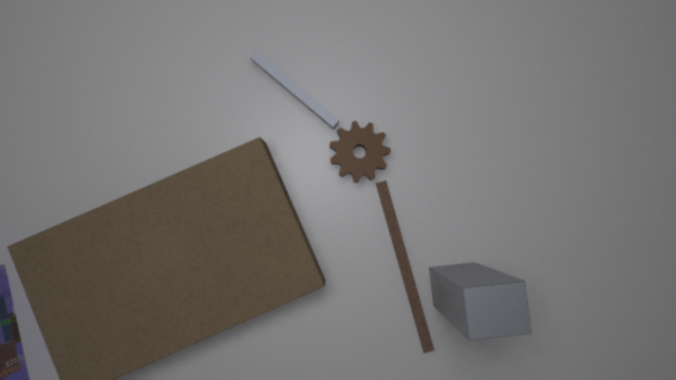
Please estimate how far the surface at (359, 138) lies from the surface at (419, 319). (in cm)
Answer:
17.7
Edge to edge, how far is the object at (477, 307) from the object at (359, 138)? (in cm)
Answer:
9.8
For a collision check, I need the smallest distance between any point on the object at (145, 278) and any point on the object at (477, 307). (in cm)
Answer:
9.8
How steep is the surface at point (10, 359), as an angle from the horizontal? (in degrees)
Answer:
90
